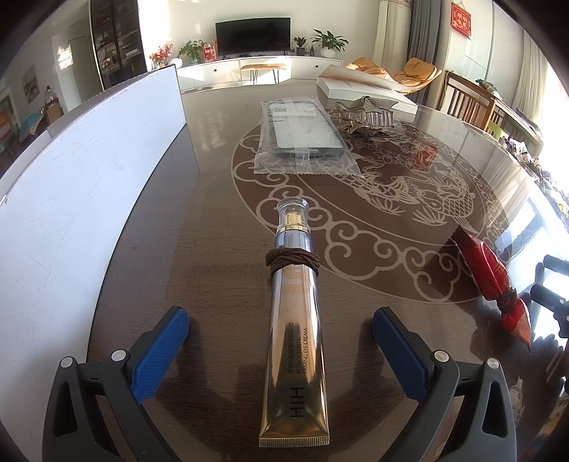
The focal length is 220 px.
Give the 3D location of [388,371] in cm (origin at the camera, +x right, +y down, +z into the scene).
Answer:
(6.1, 6.9, 9.5)

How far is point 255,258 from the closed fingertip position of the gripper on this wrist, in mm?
32

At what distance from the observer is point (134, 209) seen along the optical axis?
0.560 feet

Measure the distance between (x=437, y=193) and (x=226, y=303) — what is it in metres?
0.226

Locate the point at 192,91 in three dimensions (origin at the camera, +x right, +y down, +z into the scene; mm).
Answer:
(-1072, -1930, 2064)

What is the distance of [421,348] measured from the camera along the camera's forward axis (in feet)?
0.218

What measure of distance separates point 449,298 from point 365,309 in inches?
2.77

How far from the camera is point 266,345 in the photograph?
0.108 meters

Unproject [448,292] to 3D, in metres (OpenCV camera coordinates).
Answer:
(0.122, 0.033, 0.120)

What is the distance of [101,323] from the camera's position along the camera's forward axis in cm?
10.8

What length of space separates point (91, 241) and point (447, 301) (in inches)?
10.05

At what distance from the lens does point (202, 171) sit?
197 millimetres

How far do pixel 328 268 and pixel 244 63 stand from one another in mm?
2831

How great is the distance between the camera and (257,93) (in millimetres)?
365

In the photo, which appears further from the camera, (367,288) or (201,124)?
(201,124)

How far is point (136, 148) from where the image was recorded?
6.43 inches

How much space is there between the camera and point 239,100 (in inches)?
13.39

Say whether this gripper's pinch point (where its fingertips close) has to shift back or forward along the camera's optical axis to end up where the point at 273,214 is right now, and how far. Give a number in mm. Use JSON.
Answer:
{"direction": "forward", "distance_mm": 31}

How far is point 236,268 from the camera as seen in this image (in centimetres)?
13.5

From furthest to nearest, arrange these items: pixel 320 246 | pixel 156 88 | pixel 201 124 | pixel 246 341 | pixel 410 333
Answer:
pixel 201 124 > pixel 156 88 > pixel 320 246 > pixel 246 341 > pixel 410 333

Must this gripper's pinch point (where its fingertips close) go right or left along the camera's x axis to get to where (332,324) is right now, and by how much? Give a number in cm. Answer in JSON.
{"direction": "right", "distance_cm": 3.0}

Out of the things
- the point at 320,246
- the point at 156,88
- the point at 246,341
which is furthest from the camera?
the point at 156,88

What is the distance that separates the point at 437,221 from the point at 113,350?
10.70 inches

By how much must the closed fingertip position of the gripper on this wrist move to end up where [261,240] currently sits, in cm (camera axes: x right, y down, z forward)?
(-1.2, -3.9, 1.7)

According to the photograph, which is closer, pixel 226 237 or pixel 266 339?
pixel 266 339

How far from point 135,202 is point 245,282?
0.457 ft
